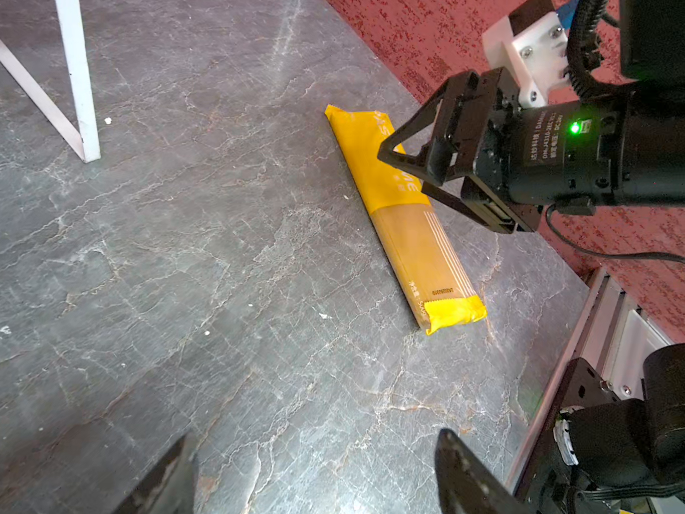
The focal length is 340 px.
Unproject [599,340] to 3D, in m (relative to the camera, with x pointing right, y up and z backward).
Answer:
(0.317, -0.097, -0.447)

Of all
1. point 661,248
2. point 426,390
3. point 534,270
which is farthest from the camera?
point 661,248

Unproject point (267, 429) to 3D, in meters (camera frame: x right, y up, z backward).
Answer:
(-0.051, -0.107, -0.222)

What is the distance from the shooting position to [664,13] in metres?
0.139

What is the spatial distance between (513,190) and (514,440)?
0.215 m

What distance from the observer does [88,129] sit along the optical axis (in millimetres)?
231

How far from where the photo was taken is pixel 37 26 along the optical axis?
0.296m

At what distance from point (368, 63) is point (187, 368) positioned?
1.686ft

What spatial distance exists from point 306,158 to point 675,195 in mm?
292

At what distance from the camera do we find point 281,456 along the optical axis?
0.715 ft

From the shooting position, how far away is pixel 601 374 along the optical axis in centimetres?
41.4

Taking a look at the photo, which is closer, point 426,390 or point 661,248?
point 426,390

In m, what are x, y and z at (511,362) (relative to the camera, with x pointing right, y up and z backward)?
(0.170, -0.100, -0.359)

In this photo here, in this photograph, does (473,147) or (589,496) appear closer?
(473,147)

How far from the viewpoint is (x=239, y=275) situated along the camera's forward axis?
0.266 m

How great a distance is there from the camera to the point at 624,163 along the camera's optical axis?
176mm

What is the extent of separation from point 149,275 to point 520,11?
0.317m

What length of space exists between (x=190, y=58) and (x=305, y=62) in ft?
0.540

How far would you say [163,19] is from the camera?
0.382 metres

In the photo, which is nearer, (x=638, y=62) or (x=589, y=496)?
(x=638, y=62)

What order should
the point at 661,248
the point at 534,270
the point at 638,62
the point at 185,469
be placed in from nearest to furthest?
1. the point at 185,469
2. the point at 638,62
3. the point at 534,270
4. the point at 661,248

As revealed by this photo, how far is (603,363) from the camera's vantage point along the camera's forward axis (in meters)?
0.427

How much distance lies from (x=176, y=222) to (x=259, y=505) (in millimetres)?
197
